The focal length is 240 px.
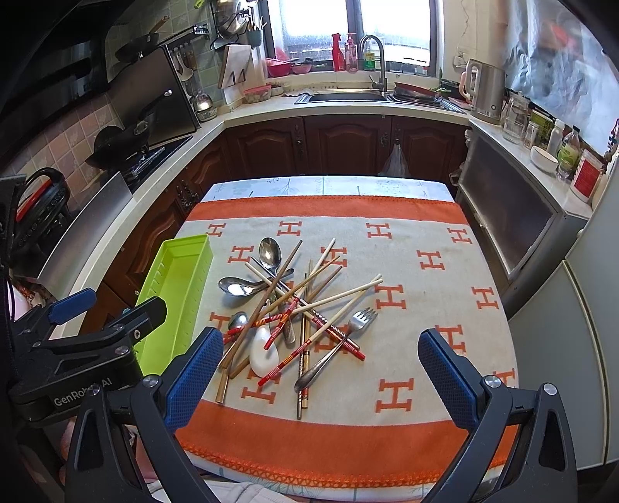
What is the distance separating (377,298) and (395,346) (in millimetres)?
82

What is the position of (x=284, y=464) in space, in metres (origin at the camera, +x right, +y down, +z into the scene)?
(-0.043, 0.240, 0.210)

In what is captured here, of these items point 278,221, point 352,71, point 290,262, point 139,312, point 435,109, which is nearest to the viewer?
point 139,312

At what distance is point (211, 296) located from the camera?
0.38m

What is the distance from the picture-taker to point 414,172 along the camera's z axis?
993 millimetres

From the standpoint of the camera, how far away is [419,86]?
2.632 feet

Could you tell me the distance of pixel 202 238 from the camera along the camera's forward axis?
0.42m

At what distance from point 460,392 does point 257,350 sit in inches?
10.75

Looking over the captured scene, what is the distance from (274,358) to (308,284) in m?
0.13

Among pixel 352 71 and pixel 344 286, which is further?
pixel 352 71

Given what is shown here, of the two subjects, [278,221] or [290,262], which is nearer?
[290,262]

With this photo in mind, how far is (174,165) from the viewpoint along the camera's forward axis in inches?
22.65

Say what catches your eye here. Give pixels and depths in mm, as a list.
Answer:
- metal fork (358, 321): 313 mm

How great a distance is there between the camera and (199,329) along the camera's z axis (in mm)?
339

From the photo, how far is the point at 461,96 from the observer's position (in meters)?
0.87

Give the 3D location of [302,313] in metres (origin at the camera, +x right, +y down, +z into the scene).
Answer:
(-0.025, 0.068, 0.335)

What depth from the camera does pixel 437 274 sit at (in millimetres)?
372

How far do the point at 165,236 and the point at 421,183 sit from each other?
0.74 metres
